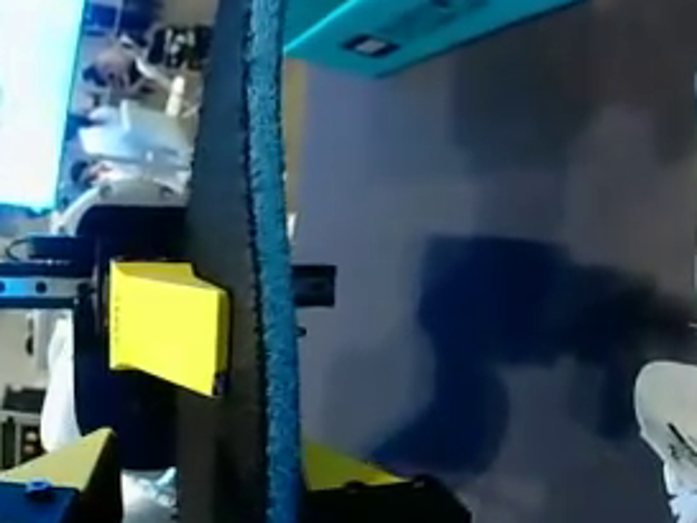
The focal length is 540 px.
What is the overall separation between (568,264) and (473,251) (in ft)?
0.397

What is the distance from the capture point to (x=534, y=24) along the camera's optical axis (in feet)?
1.492

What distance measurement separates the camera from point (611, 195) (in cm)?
38.8

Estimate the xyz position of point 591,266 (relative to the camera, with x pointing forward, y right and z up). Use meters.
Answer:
(0.404, 0.198, -0.006)

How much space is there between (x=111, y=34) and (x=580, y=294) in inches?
223.14

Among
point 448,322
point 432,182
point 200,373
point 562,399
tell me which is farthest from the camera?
point 432,182

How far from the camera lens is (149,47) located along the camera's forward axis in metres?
4.438

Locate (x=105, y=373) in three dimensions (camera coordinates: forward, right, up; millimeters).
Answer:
(194, -94, -46)

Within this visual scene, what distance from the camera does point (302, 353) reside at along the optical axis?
0.841 meters

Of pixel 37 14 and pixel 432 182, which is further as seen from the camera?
pixel 37 14

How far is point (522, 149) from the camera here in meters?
0.476

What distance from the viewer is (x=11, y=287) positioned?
167 millimetres

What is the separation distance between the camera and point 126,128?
2.438 m

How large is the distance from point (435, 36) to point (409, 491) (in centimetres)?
52.5

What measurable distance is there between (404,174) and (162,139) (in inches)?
87.90

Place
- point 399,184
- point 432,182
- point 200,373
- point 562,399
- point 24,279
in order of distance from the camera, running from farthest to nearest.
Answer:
point 399,184
point 432,182
point 562,399
point 24,279
point 200,373

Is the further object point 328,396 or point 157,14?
point 157,14

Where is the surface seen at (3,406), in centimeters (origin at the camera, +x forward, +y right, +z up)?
(440.7, -332.5, -152.7)

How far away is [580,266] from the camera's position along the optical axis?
0.413m

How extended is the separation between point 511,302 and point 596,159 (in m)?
0.149

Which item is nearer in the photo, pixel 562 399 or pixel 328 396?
pixel 562 399

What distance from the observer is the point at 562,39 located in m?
0.426

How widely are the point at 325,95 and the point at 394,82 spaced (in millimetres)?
203
